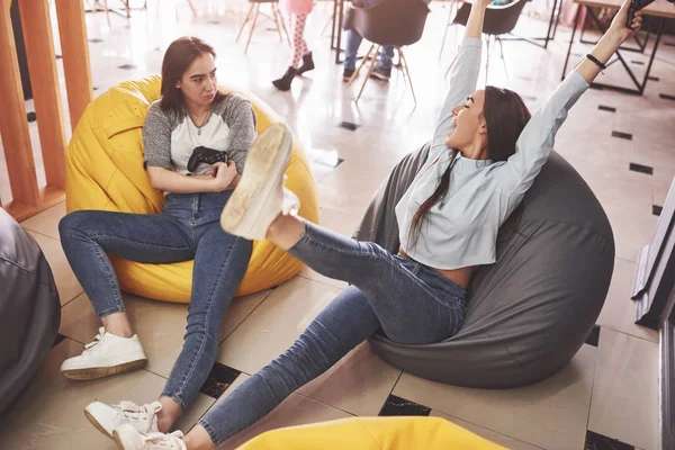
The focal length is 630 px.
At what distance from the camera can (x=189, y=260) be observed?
2.30 meters

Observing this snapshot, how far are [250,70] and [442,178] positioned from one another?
388 cm

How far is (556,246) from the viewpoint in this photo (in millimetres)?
1956

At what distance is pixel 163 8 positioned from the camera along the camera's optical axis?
7555mm

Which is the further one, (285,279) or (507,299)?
(285,279)

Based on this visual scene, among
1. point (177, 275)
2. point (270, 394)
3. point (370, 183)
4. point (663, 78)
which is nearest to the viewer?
point (270, 394)

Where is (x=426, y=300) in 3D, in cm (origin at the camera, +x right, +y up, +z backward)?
(26, -22, -187)

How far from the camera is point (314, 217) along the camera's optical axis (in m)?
2.60

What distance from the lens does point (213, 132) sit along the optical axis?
7.55 ft

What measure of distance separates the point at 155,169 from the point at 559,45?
20.8 ft

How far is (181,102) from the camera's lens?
2.28 m

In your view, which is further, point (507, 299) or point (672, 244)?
point (672, 244)

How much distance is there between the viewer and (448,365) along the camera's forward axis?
1.97 m

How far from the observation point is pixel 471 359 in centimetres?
194

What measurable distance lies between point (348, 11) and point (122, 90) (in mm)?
3008

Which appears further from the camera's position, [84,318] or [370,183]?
[370,183]

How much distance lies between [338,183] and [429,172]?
1518 millimetres

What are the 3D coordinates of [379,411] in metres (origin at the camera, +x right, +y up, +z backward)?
(0.13, -0.58, -1.96)

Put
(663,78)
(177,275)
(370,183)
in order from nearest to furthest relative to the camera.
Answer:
(177,275)
(370,183)
(663,78)

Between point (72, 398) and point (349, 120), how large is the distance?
3.03 meters

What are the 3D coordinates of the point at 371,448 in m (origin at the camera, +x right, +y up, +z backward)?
(0.07, -0.48, -1.37)

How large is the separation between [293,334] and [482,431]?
2.40 ft

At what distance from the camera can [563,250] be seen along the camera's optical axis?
1.95 meters
